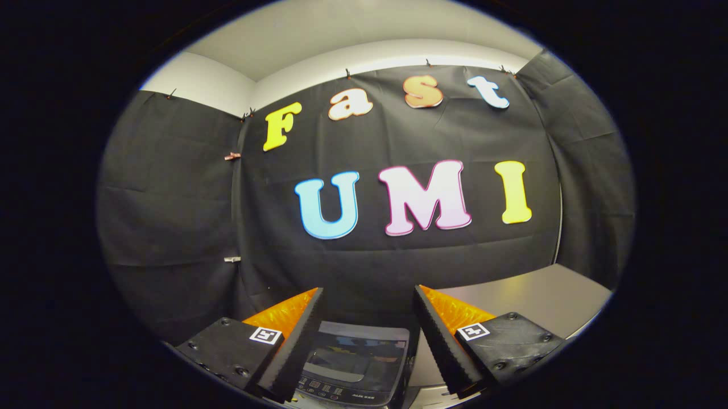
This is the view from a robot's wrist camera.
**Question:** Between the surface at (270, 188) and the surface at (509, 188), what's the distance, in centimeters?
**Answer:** 118.2 centimeters

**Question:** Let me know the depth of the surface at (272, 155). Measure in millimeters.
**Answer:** 931 millimeters

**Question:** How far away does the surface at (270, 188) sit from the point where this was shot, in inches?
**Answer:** 35.9 inches

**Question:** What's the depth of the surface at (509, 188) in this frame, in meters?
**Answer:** 0.636 meters

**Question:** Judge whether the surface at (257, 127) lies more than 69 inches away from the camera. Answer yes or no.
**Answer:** no

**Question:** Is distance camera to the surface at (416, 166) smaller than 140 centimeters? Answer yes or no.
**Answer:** yes

